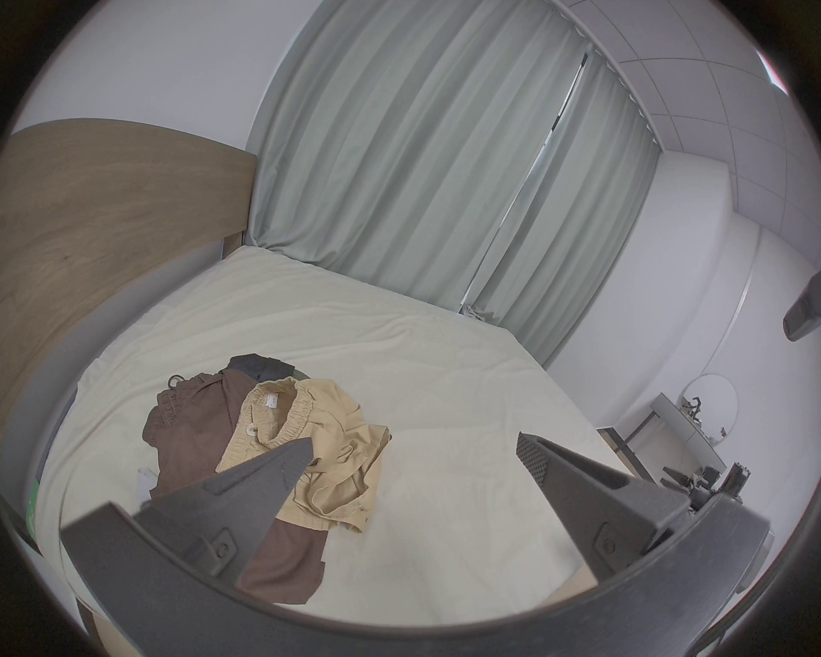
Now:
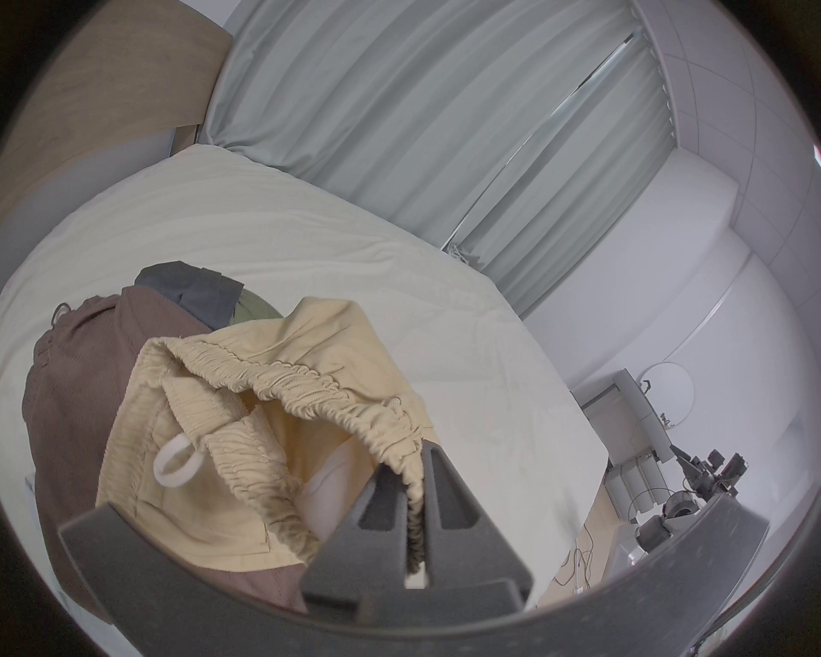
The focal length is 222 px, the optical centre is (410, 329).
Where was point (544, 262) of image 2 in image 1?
[559, 304]
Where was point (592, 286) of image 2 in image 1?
[613, 316]
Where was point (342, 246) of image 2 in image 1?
[363, 328]
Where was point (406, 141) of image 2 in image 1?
[409, 228]
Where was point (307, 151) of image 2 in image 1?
[332, 248]
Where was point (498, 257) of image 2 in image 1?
[513, 308]
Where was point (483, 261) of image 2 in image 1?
[498, 316]
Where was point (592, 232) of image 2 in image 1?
[601, 264]
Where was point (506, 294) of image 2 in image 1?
[525, 342]
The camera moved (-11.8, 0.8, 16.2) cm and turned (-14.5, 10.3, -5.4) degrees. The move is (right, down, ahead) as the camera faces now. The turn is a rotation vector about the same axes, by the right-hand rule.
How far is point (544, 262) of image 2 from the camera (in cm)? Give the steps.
In image 1: (559, 304)
Lens distortion: too large to triangulate
Depth by eye ≈ 167.7 cm
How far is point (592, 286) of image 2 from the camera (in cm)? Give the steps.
In image 1: (613, 316)
Lens distortion: too large to triangulate
Depth by eye ≈ 170.8 cm
